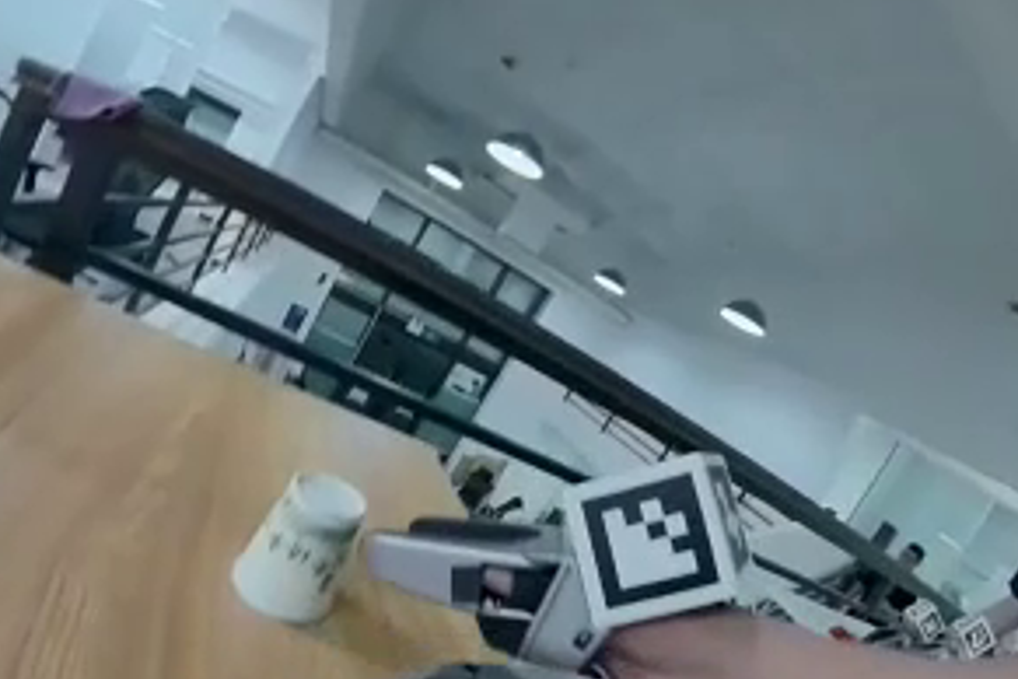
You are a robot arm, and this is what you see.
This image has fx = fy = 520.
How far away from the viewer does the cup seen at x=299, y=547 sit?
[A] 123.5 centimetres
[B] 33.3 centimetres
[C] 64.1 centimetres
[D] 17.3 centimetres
B
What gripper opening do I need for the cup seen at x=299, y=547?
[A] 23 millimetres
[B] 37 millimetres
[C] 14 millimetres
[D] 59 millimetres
D
